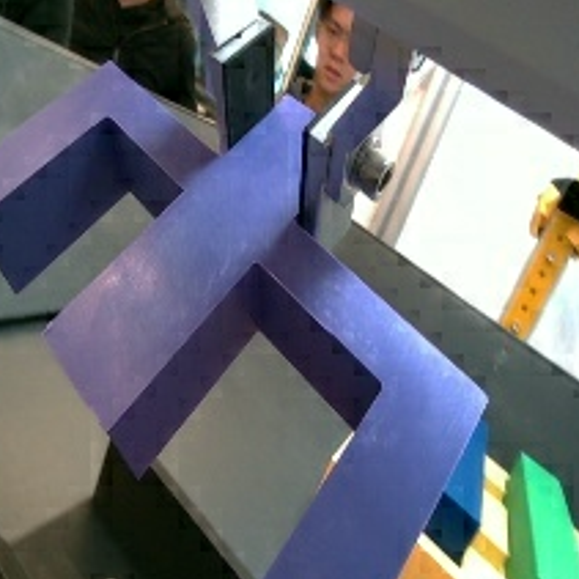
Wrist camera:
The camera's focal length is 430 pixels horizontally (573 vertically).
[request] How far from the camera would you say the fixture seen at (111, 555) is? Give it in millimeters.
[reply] 223 millimeters
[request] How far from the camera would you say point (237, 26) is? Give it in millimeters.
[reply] 129 millimeters
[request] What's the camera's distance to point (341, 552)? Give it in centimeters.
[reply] 8.6 centimeters
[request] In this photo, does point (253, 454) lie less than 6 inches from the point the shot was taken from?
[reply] nope
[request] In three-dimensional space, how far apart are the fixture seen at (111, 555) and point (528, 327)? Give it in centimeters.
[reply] 56.5 centimeters
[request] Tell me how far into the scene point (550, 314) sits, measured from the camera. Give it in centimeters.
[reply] 62.3 centimeters
